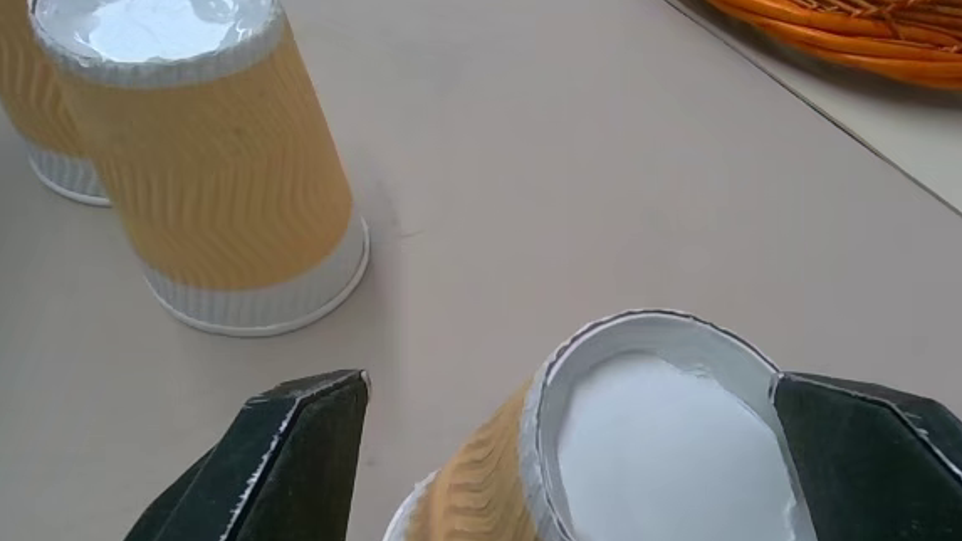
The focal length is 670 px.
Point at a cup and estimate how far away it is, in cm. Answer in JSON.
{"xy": [183, 76], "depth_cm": 14.3}
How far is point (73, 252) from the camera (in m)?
0.21
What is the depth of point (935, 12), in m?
0.27
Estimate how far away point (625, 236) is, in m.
0.23
